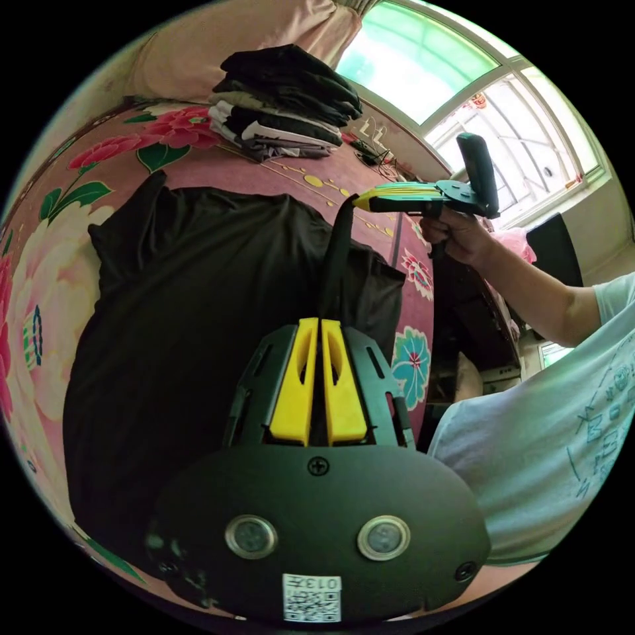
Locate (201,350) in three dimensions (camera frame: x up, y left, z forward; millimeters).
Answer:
(-30, 131, 178)

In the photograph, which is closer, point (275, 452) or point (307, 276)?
point (275, 452)

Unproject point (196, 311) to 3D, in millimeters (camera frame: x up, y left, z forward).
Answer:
(13, 144, 187)

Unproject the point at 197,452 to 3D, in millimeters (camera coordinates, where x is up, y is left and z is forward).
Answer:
(-136, 130, 141)

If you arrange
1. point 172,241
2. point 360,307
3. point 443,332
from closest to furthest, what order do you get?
1. point 172,241
2. point 360,307
3. point 443,332

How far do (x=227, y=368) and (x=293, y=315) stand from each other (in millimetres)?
106

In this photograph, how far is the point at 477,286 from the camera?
0.625 m

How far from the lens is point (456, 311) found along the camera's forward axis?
840mm

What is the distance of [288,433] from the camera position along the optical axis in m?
0.061

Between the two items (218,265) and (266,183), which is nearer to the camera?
(218,265)

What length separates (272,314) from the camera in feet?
0.751

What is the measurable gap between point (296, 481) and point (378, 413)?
4.1cm

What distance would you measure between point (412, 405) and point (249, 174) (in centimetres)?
55.8

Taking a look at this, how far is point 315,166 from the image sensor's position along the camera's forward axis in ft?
1.309

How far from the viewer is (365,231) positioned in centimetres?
38.7

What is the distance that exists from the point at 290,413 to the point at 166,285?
0.725 ft

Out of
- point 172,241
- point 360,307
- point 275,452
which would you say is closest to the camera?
point 275,452

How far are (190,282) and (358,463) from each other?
0.796 feet

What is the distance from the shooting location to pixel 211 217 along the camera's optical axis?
0.229 m

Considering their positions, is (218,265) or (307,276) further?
(307,276)

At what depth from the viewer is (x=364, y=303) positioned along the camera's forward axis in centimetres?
29.9

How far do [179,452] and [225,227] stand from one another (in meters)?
0.294

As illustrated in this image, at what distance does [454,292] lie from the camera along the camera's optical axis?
742 mm
